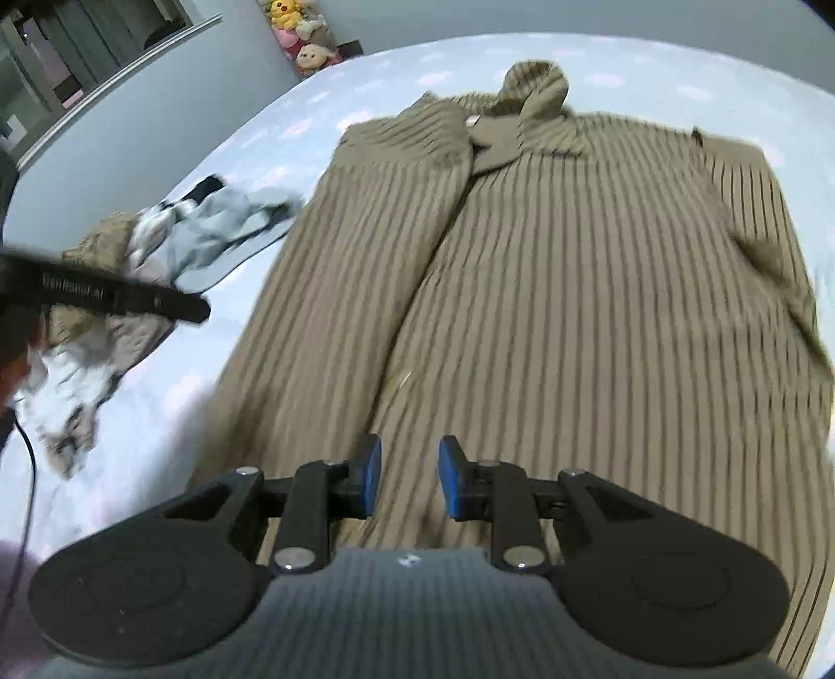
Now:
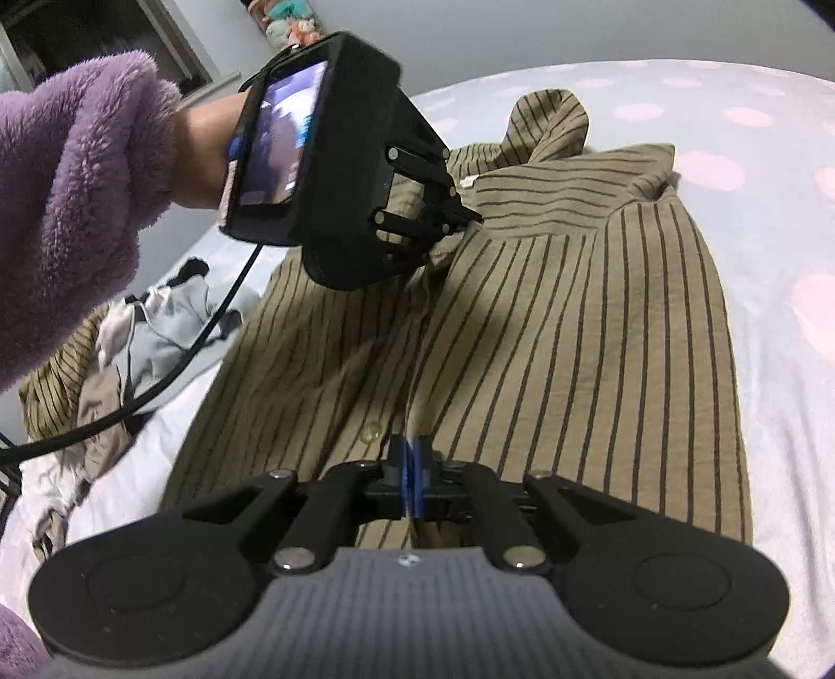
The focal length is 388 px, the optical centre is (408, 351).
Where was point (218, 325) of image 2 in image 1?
[262, 219]
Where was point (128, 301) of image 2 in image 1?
[165, 205]
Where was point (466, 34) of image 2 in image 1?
out of view
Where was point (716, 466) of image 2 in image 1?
[651, 275]
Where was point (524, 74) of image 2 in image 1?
[507, 39]
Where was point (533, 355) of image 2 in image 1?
[535, 220]
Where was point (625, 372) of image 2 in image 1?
[592, 229]
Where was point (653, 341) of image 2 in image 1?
[608, 216]
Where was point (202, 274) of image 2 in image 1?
[221, 190]
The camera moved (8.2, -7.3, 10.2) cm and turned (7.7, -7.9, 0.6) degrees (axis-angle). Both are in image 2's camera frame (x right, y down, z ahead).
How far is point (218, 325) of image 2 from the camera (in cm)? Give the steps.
Same point in image 1: (262, 219)
Lens distortion: too large to triangulate
Depth: about 37.1 cm
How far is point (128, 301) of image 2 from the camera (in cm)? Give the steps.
Same point in image 1: (165, 205)
Lens distortion: too large to triangulate
Depth: about 40.8 cm
